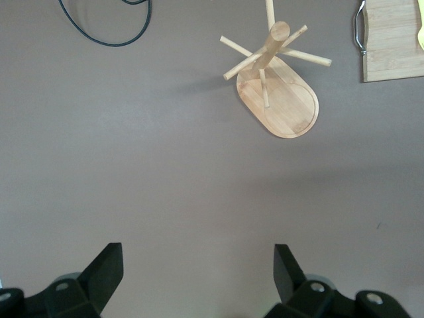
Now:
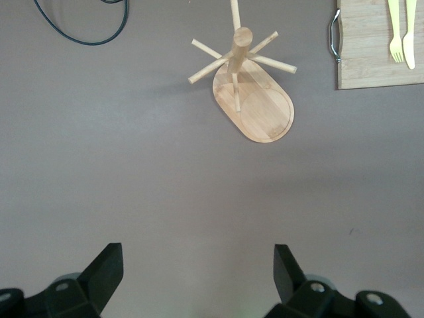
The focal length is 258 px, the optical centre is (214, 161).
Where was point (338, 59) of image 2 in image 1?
[363, 52]
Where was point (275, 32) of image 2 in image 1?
[305, 26]
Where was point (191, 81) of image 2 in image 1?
[227, 77]
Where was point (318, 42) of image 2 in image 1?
[342, 34]
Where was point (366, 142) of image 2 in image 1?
[392, 135]
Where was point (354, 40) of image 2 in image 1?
[380, 31]
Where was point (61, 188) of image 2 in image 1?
[89, 188]
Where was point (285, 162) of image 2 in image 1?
[310, 157]
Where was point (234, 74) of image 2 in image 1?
[262, 70]
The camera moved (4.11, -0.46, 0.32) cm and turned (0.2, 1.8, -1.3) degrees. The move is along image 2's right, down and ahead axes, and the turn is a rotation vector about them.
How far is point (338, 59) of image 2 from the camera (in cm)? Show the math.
In image 1: (363, 52)
Lens distortion: small
With the camera's turn undone = (363, 52) rotated by (-0.2, -1.8, 1.3) degrees = (355, 58)
Parallax in x = 355 - 338 = 17 px
Pixels from centre = 355 - 214 = 141 px
Depth = (focal length × move right - pixels from centre × move ahead) / parallax = (258 × 4.11 - 141 × 0.32) / 17 = (1060.38 - 45.12) / 17 = 1015.26 / 17 = 59.7 cm
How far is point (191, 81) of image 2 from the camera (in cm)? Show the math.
In image 1: (227, 77)
Lens distortion: small
With the camera's turn undone = (227, 77) rotated by (-0.2, -1.8, 1.3) degrees = (221, 78)
Parallax in x = 221 - 191 = 30 px
Pixels from centre = 221 - 214 = 7 px
Depth = (focal length × move right - pixels from centre × move ahead) / parallax = (258 × 4.11 - 7 × 0.32) / 30 = (1060.38 - 2.24) / 30 = 1058.14 / 30 = 35.3 cm
